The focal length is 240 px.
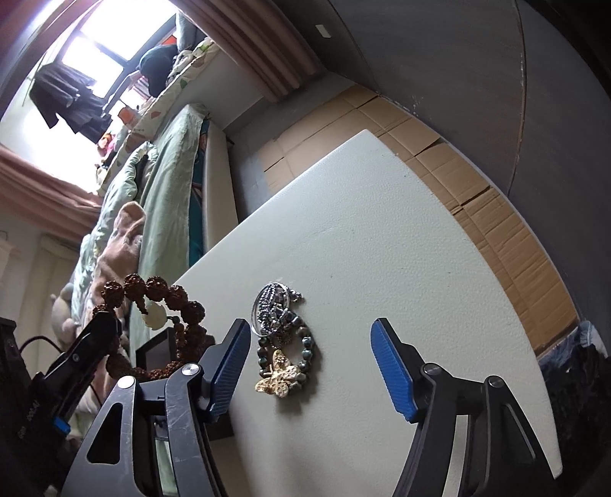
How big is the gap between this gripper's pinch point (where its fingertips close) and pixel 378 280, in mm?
65

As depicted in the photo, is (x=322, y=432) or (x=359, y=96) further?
(x=359, y=96)

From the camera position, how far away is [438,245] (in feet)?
0.478

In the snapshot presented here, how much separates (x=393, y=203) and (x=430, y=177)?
58.8cm

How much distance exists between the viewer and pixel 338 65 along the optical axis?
98.9 centimetres

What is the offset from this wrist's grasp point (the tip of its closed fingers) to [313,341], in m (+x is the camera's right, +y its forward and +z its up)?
(0.002, 0.048, -0.025)

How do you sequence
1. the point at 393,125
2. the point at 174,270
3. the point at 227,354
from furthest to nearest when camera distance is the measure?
1. the point at 393,125
2. the point at 174,270
3. the point at 227,354

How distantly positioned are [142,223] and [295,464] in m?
0.668

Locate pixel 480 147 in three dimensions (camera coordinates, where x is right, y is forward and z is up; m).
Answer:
(0.478, 0.466, 0.322)

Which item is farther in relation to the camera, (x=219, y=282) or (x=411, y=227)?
(x=219, y=282)

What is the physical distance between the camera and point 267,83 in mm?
1125

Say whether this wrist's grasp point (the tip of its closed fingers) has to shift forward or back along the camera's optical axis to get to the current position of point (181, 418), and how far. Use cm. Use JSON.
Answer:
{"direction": "back", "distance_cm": 8.0}

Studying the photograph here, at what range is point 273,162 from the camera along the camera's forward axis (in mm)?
1084

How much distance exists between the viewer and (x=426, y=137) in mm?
673

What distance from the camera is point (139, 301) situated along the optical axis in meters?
0.128

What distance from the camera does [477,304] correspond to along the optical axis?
0.119m

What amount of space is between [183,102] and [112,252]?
1286mm

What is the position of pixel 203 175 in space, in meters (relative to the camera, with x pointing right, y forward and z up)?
(-0.430, 0.846, 0.358)

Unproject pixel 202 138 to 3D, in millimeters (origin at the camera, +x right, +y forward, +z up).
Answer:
(-545, 997, 641)

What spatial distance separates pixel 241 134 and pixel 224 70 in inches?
19.78

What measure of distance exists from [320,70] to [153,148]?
3.807 ft

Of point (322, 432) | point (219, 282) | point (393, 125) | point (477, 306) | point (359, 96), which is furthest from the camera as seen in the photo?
point (359, 96)

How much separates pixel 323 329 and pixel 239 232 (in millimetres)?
161

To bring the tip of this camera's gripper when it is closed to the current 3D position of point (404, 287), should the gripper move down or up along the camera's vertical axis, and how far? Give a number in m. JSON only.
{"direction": "up", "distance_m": 0.020}

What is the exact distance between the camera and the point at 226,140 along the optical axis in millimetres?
1289

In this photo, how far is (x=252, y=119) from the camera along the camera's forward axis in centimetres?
142.0

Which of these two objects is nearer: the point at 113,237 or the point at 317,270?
the point at 317,270
